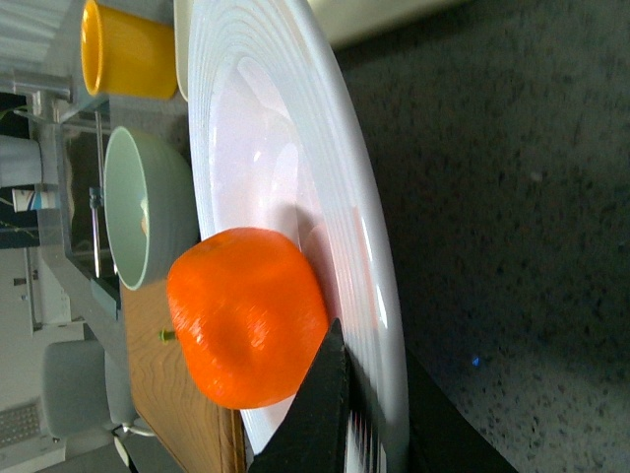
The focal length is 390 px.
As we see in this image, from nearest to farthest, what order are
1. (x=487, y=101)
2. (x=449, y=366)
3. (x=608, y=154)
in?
(x=608, y=154) → (x=487, y=101) → (x=449, y=366)

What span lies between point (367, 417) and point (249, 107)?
131mm

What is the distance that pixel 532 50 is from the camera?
0.125m

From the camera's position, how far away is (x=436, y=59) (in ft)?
0.496

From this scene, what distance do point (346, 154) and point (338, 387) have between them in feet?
0.144

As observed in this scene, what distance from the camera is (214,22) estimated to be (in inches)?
5.14

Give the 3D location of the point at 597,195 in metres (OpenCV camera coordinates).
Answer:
(0.083, -0.014, 0.115)

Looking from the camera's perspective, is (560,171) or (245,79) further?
(245,79)

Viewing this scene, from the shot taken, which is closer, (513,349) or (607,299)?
(607,299)

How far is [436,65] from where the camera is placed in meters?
0.151

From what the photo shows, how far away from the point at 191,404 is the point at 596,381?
0.338 m

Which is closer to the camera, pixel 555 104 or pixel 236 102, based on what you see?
pixel 555 104

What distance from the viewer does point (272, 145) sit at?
0.543 ft

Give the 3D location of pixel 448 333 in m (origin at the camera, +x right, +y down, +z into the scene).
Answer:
(0.055, 0.038, 0.160)

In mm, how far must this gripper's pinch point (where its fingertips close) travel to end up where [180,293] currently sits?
69

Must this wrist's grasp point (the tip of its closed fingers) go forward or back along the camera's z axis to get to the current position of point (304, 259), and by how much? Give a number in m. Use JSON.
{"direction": "forward", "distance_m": 0.049}

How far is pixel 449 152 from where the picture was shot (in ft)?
0.496

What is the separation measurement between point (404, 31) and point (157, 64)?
0.262 meters

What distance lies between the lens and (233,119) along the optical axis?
0.578 feet

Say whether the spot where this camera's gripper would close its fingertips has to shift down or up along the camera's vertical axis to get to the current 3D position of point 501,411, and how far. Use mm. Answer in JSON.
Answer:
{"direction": "down", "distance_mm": 41}

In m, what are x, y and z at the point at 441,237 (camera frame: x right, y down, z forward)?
(0.051, -0.001, 0.159)

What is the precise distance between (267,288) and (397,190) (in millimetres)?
75

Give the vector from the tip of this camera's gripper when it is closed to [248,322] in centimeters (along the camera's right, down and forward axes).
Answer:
(-3.0, 0.5, 3.2)

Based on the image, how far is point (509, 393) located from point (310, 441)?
111 millimetres

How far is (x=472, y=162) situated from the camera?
14.4 centimetres

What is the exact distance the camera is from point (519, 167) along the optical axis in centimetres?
13.2

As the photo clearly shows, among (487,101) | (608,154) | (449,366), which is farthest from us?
(449,366)
